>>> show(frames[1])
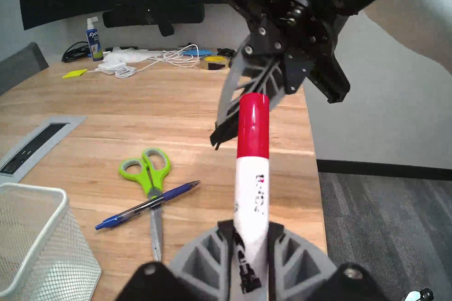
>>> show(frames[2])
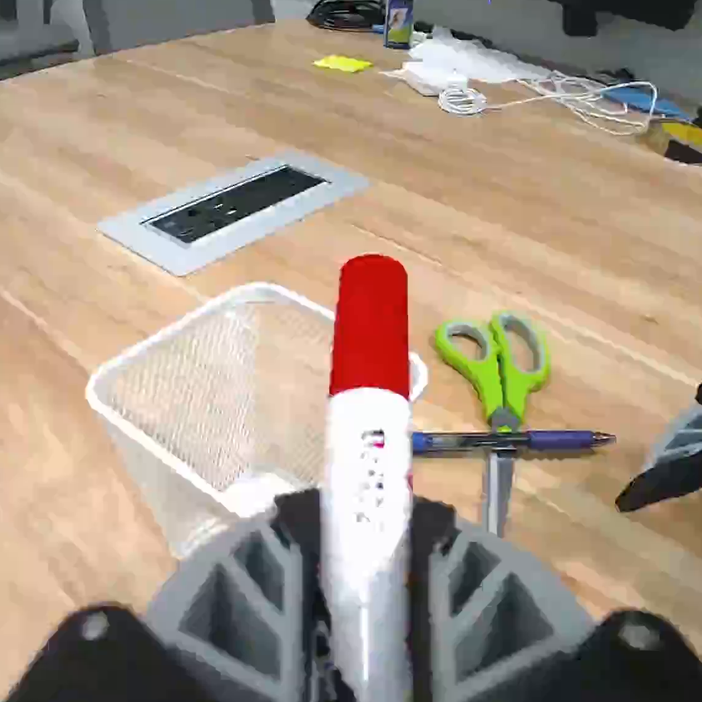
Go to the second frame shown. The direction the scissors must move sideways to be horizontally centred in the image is left.
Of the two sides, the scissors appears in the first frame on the left.
